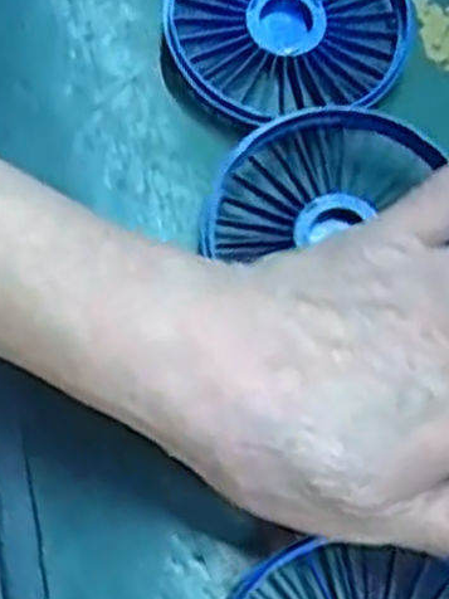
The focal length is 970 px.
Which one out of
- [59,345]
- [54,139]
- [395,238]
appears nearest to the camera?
[59,345]

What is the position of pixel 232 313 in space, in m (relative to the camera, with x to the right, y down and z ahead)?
(0.002, 0.004, 0.252)

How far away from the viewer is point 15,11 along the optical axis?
362mm

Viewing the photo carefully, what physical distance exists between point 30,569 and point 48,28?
195 mm

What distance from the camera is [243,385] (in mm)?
245

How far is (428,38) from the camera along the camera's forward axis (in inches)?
14.76

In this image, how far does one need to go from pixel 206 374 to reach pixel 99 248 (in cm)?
4.4

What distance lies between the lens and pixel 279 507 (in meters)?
0.26

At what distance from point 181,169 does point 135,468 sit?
0.356 feet

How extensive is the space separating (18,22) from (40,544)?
0.633ft

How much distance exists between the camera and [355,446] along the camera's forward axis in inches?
9.65

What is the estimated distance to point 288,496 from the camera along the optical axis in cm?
25.2

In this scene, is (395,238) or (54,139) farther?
(54,139)

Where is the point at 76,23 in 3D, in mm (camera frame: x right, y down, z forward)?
(-56, -104, 361)

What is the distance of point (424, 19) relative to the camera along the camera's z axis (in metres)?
0.38

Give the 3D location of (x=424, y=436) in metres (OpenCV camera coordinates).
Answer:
(0.050, 0.034, 0.249)

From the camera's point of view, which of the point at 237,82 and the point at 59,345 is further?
the point at 237,82

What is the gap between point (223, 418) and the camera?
0.801 ft

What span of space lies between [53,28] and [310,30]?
95mm

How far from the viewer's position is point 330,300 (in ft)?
0.85

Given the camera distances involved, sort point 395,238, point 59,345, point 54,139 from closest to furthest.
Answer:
point 59,345 < point 395,238 < point 54,139
